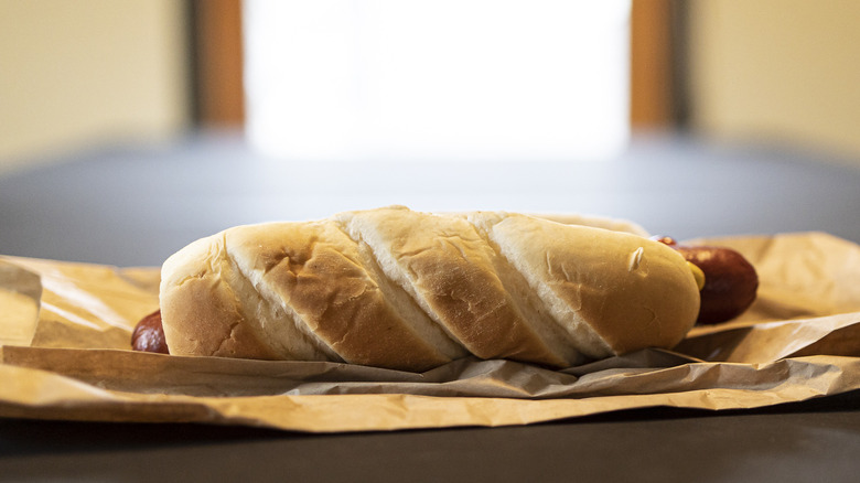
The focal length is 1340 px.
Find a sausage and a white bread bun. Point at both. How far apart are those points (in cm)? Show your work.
Sausage: at (720, 280), depth ≈ 41.0 cm
White bread bun: at (425, 290), depth ≈ 36.1 cm
Gap in the image plane ≈ 9.0 cm
Depth gap = 41.0 - 36.1 = 4.9 cm
Straight-line distance = √(gap in the image plane² + depth gap²) = √(9.0² + 4.9²) = 10.2 cm
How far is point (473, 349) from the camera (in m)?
0.366
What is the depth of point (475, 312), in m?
0.361
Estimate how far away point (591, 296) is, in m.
0.364
